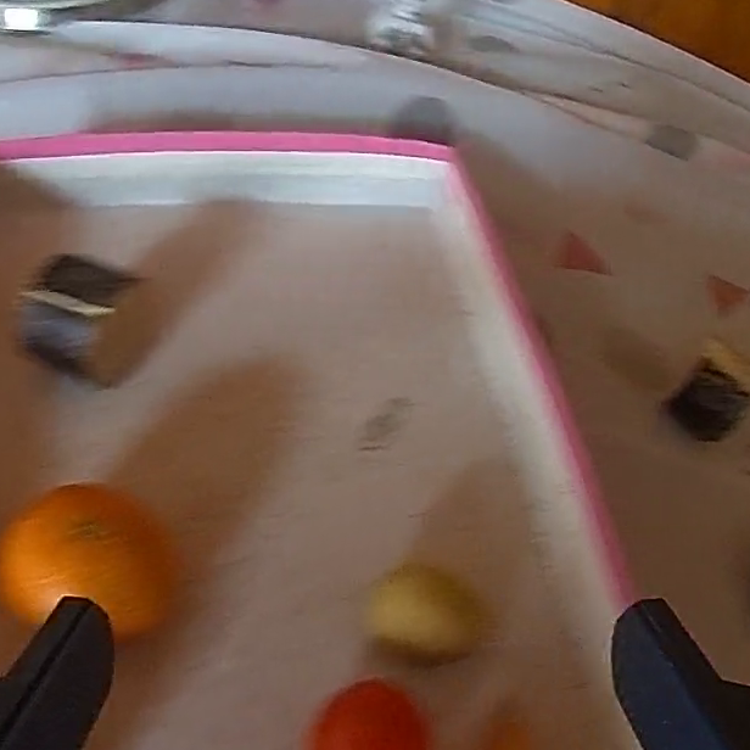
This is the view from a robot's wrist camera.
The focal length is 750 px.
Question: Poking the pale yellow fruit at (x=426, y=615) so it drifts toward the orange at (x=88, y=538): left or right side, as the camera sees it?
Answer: right

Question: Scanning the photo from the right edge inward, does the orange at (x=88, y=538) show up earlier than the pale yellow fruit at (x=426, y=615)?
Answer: no

